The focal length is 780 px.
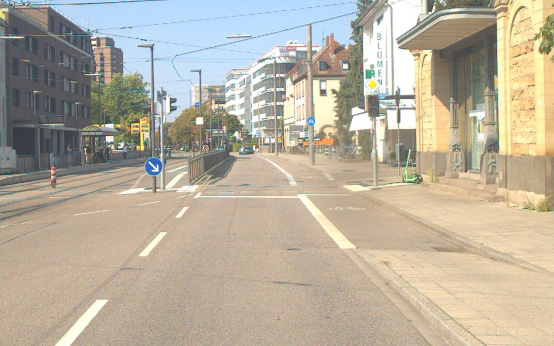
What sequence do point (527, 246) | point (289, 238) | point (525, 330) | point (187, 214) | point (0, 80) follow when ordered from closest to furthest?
point (525, 330), point (527, 246), point (289, 238), point (187, 214), point (0, 80)

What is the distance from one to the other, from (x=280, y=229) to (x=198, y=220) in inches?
101

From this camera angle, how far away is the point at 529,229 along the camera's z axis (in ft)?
44.4

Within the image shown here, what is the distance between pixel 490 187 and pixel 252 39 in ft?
116

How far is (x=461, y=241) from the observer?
1282cm

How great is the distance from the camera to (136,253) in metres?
11.4

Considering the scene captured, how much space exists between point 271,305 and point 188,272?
2.25 meters

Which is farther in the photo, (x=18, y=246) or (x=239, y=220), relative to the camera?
(x=239, y=220)

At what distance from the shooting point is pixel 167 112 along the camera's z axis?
89.5ft

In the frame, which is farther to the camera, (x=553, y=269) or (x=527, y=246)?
(x=527, y=246)

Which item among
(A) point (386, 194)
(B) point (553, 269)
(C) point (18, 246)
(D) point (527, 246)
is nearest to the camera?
(B) point (553, 269)

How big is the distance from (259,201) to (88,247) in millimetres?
10438

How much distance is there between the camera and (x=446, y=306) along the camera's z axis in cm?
738

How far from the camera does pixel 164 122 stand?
27371 millimetres

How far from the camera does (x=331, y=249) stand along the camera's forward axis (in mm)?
12224

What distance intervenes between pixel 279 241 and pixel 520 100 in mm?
7413

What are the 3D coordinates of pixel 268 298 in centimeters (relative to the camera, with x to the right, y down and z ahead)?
(-9, 122, 805)

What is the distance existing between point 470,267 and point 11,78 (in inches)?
2833

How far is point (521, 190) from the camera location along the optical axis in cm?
1755

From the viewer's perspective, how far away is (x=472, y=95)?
81.3 ft

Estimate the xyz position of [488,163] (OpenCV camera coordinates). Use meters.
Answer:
(5.34, -0.25, 19.91)

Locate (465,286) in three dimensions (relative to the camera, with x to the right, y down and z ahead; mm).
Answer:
(2019, 1154, 8471)

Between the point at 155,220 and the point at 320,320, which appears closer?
the point at 320,320
